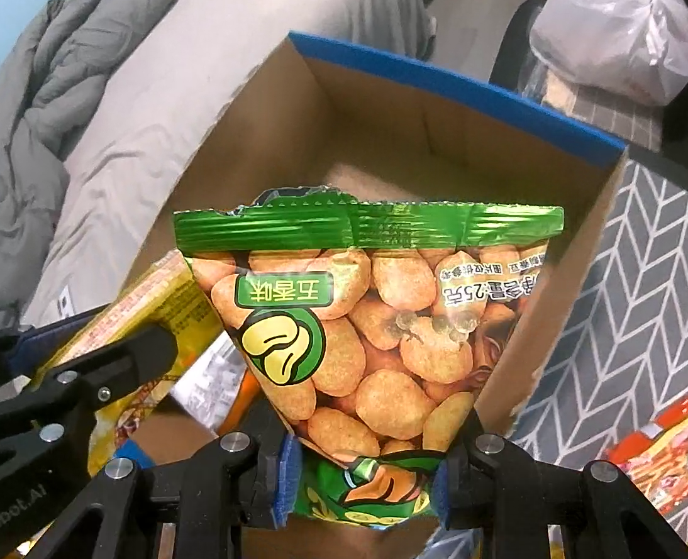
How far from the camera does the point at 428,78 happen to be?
7.47 inches

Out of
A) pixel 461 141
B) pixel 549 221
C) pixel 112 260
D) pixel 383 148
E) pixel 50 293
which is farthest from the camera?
pixel 50 293

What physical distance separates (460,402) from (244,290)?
49mm

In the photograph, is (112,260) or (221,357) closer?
(221,357)

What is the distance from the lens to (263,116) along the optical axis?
9.76 inches

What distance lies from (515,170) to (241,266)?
0.681 ft

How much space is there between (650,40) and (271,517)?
598 millimetres

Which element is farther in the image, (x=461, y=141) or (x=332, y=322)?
(x=461, y=141)

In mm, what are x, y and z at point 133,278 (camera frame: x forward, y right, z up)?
(223, -135, 0)

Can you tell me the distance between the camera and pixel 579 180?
0.609 ft

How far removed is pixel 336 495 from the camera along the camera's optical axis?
0.275 ft

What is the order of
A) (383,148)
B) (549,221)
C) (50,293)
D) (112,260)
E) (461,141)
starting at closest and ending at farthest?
(549,221), (461,141), (383,148), (112,260), (50,293)

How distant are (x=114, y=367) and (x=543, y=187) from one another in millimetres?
248

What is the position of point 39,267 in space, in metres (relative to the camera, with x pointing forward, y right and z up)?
(0.845, -0.860, 0.030)

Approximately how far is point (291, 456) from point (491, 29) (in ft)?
4.635

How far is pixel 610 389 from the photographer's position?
0.212 metres

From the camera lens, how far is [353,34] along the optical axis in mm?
787

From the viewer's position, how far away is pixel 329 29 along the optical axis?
73.4cm

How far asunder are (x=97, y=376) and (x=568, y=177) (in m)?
0.242

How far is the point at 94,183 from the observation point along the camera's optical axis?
32.34 inches

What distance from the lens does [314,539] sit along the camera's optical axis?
23.0 cm

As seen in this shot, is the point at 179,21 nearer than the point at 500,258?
No

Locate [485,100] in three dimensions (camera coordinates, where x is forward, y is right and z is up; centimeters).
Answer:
(18.0, 7.4, 9.4)
